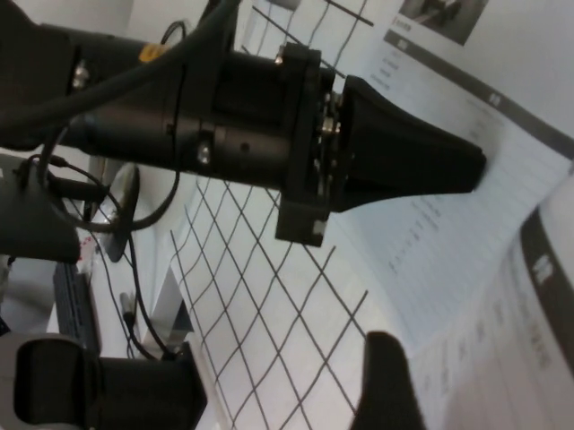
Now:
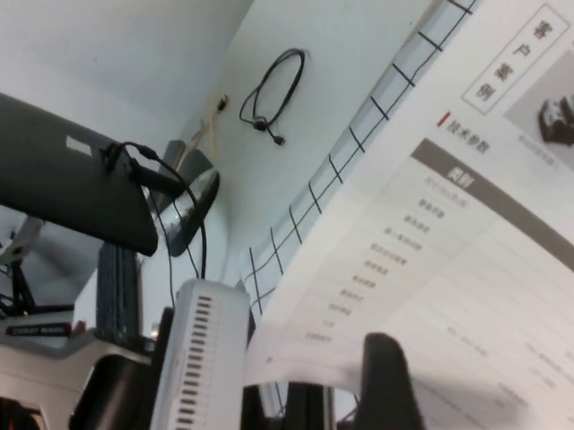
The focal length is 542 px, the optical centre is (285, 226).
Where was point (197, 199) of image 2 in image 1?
[119, 198]
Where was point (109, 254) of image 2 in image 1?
[61, 278]
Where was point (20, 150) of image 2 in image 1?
out of view
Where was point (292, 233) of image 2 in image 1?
[202, 203]
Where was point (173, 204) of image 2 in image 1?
[100, 210]
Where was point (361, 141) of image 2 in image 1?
hidden
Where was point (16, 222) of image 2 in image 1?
out of view
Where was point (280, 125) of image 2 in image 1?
hidden
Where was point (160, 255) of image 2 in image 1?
[100, 264]
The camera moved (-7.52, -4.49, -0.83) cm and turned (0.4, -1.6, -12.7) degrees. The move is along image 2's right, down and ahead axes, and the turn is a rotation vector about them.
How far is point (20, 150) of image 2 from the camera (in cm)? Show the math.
Same point in image 1: out of view, so can't triangulate
Depth by eye ≈ 71.1 cm
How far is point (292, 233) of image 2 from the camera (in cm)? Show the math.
Same point in image 1: (202, 203)
Lens distortion: small
With the camera's turn undone = (202, 203) rotated by (-0.4, 1.6, 12.7) degrees = (224, 191)
Disparity in x = 224 - 292 = -68 px
Pixels from centre = 224 - 285 = -61 px
Depth = (focal length · move right - pixels from centre · move ahead) / disparity = (542 · (-7.52) - (-61) · (-0.83)) / (-68) = (-4075.84 - 50.63) / (-68) = -4126.47 / (-68) = 60.7 cm
